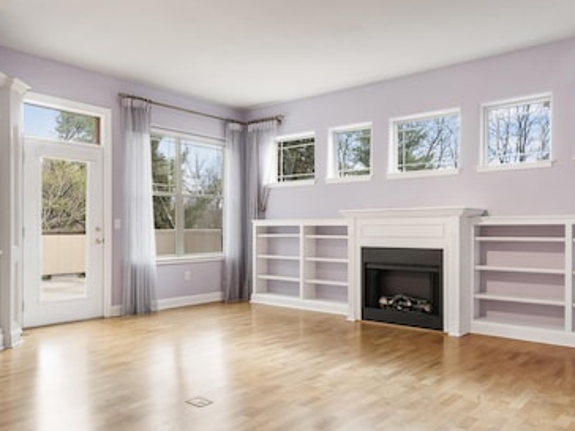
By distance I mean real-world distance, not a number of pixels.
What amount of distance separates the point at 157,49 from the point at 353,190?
9.71ft

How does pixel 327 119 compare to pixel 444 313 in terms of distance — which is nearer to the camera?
pixel 444 313

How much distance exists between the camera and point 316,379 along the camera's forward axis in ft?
11.8

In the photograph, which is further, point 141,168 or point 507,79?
point 141,168

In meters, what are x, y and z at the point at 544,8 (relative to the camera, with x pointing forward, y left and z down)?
(4.04, -2.16, -1.74)

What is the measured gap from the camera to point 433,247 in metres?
5.24

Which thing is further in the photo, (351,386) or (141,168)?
(141,168)

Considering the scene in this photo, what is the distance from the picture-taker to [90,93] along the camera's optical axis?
6.01 metres

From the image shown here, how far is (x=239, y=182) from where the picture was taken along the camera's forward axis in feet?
25.1

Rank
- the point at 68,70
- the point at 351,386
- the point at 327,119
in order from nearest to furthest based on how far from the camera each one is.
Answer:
the point at 351,386, the point at 68,70, the point at 327,119

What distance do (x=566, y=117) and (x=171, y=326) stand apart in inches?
183

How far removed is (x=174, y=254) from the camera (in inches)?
275

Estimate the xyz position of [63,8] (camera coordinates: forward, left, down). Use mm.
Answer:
(4212, 1862, -1735)

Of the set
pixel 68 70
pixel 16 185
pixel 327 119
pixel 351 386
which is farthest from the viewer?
pixel 327 119

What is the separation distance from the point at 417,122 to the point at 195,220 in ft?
11.2

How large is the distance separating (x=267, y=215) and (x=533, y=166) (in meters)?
3.83

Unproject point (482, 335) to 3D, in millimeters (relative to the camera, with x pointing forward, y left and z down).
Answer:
(5026, -2010, 1230)

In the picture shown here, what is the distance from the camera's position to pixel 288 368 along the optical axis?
152 inches

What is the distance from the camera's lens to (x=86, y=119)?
240 inches

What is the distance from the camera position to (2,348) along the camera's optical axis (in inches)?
181

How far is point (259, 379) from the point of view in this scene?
359 centimetres

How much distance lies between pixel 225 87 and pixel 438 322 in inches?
157

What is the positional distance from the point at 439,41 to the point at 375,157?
1816mm
